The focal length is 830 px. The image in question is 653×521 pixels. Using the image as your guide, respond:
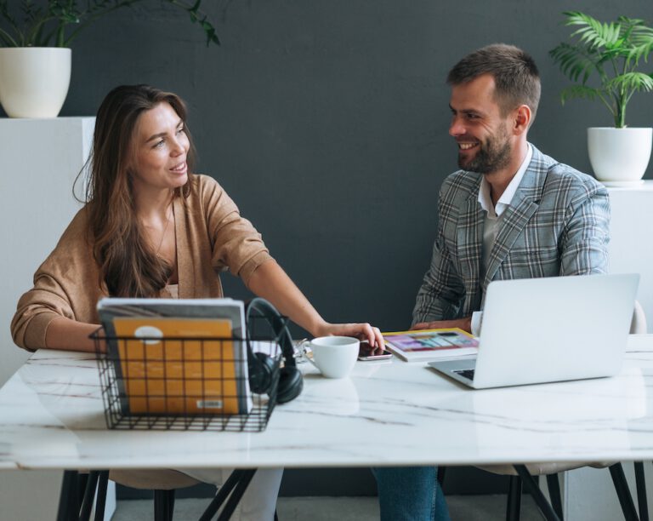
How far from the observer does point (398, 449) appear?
1.29 m

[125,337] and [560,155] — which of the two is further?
[560,155]

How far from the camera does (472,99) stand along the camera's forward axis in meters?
2.40

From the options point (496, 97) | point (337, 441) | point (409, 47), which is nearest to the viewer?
point (337, 441)

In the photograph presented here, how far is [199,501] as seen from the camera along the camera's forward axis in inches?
118

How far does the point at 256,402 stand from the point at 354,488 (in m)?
1.68

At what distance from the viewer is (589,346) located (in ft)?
5.19

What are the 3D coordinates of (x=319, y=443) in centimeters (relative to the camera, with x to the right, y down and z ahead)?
(-1, 29, 131)

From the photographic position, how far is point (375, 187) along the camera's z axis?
290 cm

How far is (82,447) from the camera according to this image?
1.30 meters

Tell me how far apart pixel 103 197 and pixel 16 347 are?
76 cm

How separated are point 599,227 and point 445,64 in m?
0.87

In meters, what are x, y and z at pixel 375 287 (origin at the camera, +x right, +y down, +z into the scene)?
(0.17, 0.10, 2.96)

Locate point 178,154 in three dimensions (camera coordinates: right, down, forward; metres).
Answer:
(-0.39, -0.28, 2.18)

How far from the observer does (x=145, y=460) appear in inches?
49.1

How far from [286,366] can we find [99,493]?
0.70 metres

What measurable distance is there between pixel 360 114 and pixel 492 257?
79cm

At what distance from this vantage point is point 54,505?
8.82 feet

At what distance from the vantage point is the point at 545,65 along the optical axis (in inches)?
112

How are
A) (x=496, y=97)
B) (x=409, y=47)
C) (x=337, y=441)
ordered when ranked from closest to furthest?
(x=337, y=441) < (x=496, y=97) < (x=409, y=47)

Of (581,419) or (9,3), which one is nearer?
(581,419)

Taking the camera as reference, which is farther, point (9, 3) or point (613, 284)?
point (9, 3)

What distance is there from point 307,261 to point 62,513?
150cm
